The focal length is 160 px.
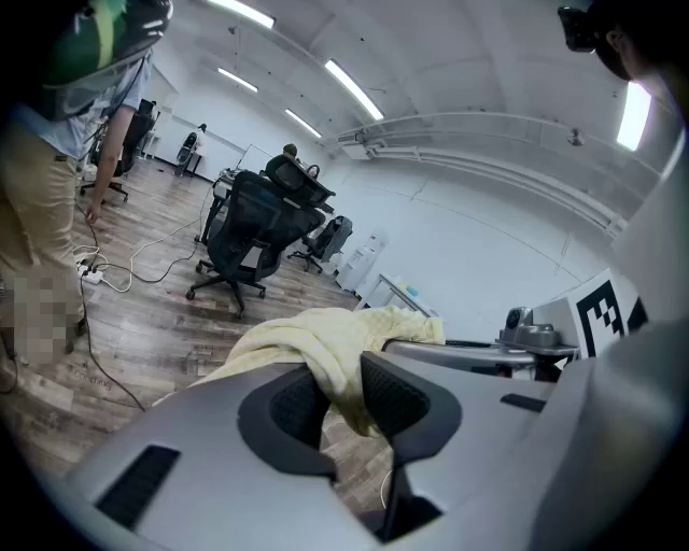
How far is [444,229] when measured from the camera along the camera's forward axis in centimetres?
221.3

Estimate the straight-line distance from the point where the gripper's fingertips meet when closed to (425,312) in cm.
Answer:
151.8

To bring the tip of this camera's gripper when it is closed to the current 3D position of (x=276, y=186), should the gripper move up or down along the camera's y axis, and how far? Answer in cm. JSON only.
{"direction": "up", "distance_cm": 44.5}

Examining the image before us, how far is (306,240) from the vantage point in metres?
2.681

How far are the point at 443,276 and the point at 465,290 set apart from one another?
365mm

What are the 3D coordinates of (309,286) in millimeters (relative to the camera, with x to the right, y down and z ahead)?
(-475, 170, 2242)

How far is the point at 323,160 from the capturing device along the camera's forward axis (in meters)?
5.223

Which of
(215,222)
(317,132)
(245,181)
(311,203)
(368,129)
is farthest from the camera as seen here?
(317,132)

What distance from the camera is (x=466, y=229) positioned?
196.8 centimetres

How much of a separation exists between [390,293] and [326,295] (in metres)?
0.947

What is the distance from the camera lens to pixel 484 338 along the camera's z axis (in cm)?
150.8

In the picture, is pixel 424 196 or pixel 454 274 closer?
pixel 454 274

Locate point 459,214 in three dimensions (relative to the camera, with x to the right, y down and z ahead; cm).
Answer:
(175.7, -91.4, 208.4)

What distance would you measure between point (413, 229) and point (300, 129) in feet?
16.619

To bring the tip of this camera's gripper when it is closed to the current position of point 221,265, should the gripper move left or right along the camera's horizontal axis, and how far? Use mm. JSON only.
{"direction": "left", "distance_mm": 746}

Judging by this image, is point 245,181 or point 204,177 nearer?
point 245,181

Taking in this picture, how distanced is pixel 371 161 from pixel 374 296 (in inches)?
141.91

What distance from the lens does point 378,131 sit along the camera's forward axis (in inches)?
119.93

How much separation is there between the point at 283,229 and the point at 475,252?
91.43 inches

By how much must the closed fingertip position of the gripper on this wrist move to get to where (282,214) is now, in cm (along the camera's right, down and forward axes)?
(-31.8, -36.0, 66.3)

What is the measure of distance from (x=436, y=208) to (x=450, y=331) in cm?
193.7

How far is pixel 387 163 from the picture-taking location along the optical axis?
3.431 meters

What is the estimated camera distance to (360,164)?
13.622ft

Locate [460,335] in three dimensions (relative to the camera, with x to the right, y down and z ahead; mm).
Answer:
(1474, 766, 1725)

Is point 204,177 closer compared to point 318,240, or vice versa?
point 318,240

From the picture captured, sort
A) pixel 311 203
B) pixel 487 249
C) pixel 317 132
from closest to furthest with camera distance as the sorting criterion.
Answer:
pixel 311 203 → pixel 487 249 → pixel 317 132

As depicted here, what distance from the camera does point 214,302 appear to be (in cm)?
101.1
